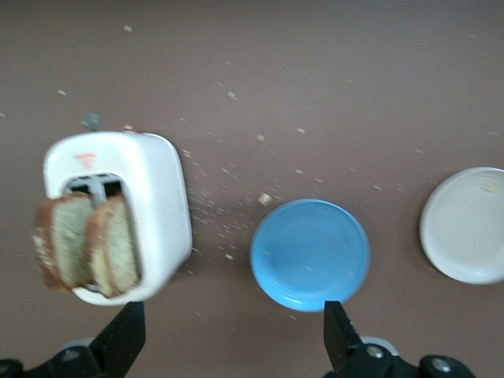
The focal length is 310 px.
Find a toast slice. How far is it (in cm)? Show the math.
Position in the image: (61, 216)
Opposite edges: (62, 291), (64, 195)
Apparent size = √((64 − 62)² + (291 − 195)²) = 96 px
True size ≈ 10.0 cm
Depth = focal length × true size ÷ apparent size = 310 × 10.0 ÷ 96 = 32.3 cm
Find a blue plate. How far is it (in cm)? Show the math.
Position in the image: (310, 247)
Opposite edges: (258, 281), (362, 228)
Apparent size = √((362 − 258)² + (281 − 228)²) = 117 px
True size ≈ 19.8 cm
Depth = focal length × true size ÷ apparent size = 310 × 19.8 ÷ 117 = 52.5 cm
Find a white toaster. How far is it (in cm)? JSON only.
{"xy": [102, 163], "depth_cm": 36.5}
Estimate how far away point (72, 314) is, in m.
0.570
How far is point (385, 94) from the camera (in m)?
0.501
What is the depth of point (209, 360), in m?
0.574
